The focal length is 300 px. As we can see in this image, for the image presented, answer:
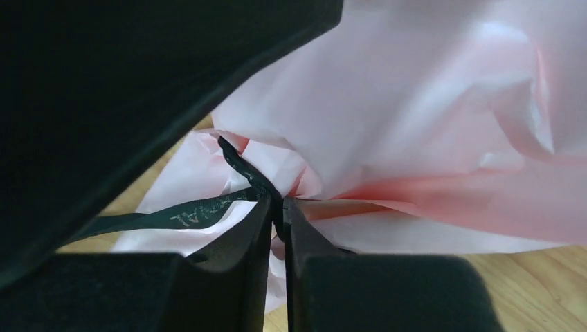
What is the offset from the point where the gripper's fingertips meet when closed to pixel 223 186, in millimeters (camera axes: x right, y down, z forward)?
(-34, -6, 27)

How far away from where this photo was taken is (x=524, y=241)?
0.138 metres

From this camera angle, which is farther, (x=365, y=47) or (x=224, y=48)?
(x=365, y=47)

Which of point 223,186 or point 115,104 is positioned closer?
point 115,104

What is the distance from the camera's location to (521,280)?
14.5 centimetres

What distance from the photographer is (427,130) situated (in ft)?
0.350

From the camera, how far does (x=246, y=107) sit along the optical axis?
0.114 m

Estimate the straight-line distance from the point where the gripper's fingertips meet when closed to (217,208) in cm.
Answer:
4.0

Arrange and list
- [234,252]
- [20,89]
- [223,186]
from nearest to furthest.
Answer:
[20,89] → [234,252] → [223,186]

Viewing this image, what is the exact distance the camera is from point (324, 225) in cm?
14.4

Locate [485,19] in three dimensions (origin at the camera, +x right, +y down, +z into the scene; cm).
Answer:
(6.1, -4.6, 9.2)

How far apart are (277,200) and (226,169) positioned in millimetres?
50

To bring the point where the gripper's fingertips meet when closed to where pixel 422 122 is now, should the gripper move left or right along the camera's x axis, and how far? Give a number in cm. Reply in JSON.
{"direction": "right", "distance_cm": 5.2}

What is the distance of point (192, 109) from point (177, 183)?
0.498ft

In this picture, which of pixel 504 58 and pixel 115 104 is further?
pixel 504 58

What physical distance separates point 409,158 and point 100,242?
0.707ft

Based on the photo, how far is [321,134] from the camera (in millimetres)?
113

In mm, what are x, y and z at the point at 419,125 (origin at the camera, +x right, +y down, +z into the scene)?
(45, -14, 105)

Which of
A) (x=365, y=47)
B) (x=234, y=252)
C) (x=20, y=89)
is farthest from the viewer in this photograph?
(x=365, y=47)

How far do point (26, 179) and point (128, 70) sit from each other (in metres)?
0.018

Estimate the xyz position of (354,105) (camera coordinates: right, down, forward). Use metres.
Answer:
(0.023, -0.021, 0.107)

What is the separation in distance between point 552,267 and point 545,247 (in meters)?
0.014

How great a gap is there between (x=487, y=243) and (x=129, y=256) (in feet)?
0.528

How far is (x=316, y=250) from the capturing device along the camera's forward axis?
0.081m

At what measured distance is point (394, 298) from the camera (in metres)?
0.030

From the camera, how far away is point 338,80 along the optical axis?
10.6 centimetres

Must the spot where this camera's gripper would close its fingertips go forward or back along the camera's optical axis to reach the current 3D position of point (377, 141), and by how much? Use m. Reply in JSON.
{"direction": "back", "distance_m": 0.037}
